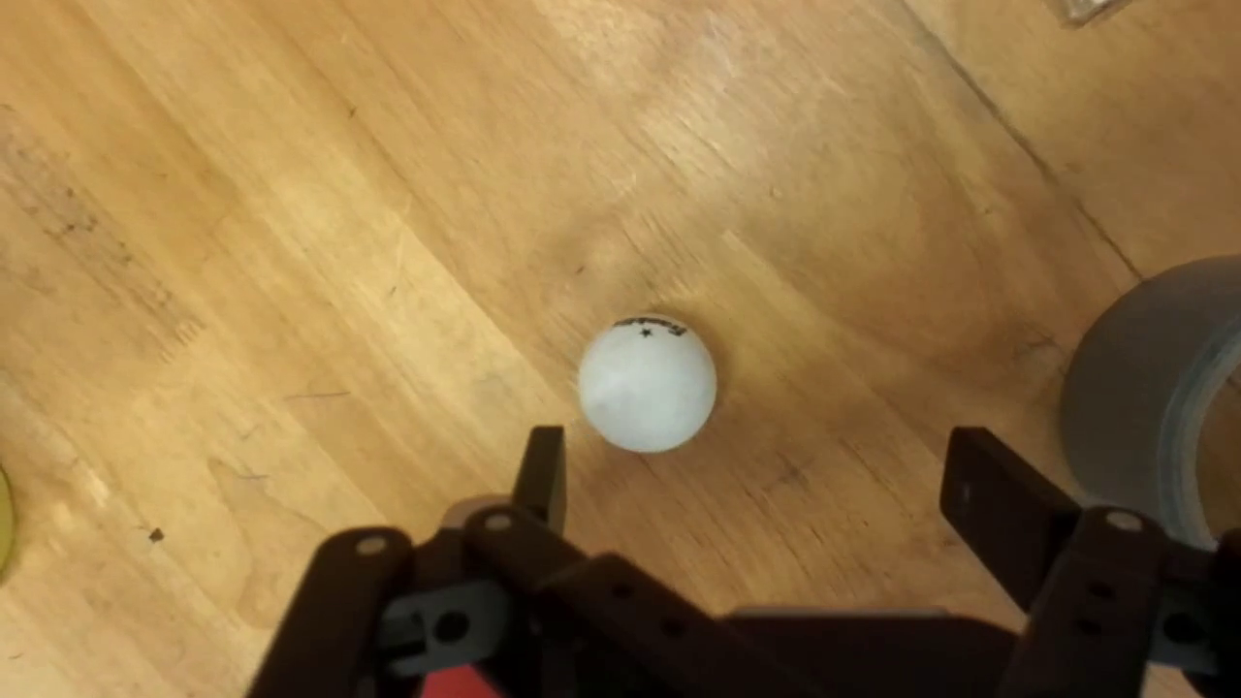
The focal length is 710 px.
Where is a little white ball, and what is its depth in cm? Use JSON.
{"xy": [646, 388], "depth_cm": 19.0}
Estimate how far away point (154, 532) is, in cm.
25.9
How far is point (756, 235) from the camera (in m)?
0.215
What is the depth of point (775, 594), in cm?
23.0
